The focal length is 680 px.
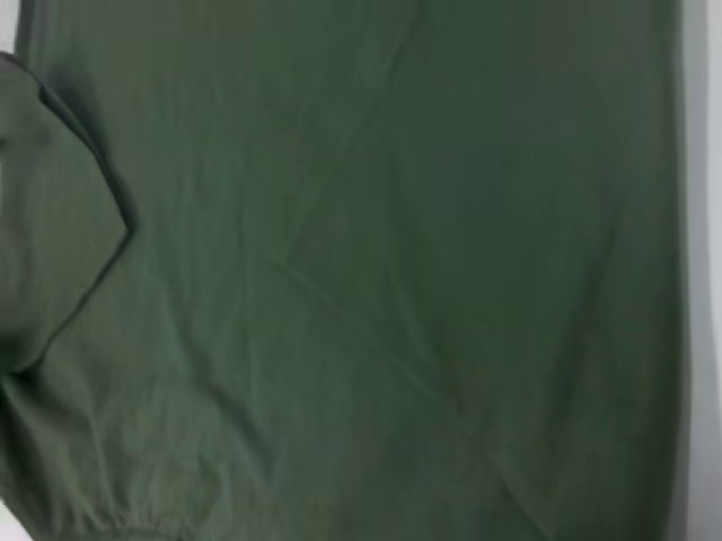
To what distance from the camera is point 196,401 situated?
0.330m

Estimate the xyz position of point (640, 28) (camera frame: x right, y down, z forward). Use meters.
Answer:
(0.082, -0.073, 0.208)

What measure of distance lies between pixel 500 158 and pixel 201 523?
0.214 metres

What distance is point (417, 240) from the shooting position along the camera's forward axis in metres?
0.253

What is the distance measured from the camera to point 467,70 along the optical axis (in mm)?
247

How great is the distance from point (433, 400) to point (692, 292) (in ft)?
0.301

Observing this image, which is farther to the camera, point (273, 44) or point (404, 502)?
point (273, 44)

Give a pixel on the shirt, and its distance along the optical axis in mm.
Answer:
[339, 282], 277 mm

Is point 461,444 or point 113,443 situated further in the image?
point 113,443

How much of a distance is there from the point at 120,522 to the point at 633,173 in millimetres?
307

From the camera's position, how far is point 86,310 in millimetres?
413

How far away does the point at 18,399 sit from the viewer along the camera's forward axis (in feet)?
1.495

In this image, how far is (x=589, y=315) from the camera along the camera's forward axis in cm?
20.7

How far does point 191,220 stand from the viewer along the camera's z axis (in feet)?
1.155

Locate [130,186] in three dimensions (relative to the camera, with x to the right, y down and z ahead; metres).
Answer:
(-0.137, -0.050, 0.396)

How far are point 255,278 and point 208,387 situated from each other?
0.192 ft

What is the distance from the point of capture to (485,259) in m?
0.232

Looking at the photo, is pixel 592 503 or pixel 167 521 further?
pixel 167 521
